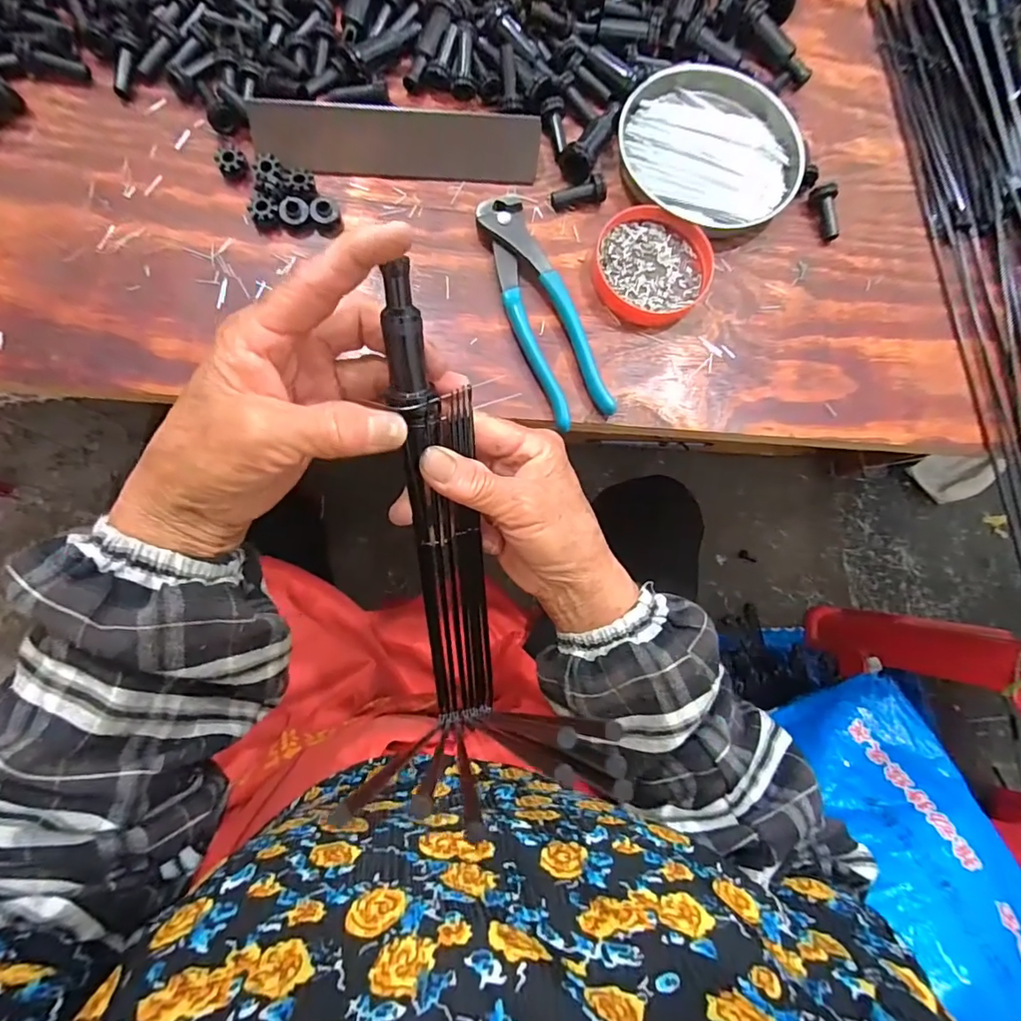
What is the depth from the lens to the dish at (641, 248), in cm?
34.8
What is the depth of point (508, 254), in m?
0.33
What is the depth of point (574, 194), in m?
0.35
